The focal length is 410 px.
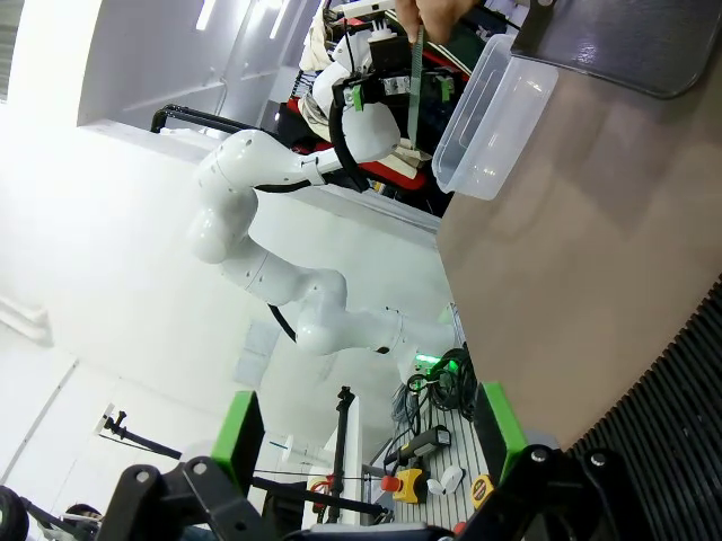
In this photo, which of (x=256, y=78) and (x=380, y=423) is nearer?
(x=380, y=423)

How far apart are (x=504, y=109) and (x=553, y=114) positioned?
0.087m

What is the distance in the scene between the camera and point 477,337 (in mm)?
646

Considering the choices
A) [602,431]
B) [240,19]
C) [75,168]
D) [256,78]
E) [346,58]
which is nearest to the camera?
[602,431]

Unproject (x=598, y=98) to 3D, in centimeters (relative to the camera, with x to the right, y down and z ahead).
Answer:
(34.4, -26.6, 48.2)

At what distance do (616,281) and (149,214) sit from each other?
216.3 centimetres

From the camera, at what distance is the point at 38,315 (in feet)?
7.577

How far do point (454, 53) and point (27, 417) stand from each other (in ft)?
10.723

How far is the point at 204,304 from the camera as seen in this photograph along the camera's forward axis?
2238mm

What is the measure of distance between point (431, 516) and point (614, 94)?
871 millimetres

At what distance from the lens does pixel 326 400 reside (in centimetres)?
254.6

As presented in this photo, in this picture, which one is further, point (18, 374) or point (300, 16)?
point (300, 16)

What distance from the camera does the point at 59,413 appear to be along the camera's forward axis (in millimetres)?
2143

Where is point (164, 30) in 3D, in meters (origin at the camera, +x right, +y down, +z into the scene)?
(-1.300, -1.640, 2.090)

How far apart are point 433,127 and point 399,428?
1.376 metres

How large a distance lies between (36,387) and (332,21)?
2.984 meters

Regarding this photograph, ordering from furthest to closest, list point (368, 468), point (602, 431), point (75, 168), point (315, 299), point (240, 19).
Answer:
point (240, 19)
point (75, 168)
point (368, 468)
point (315, 299)
point (602, 431)

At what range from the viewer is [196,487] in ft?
0.272

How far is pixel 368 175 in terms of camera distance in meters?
2.114

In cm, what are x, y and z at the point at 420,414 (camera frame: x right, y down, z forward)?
(14.7, 34.0, 99.5)

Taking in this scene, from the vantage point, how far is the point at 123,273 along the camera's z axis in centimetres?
215.9

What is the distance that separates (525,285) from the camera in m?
0.560

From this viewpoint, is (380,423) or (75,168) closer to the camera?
(75,168)
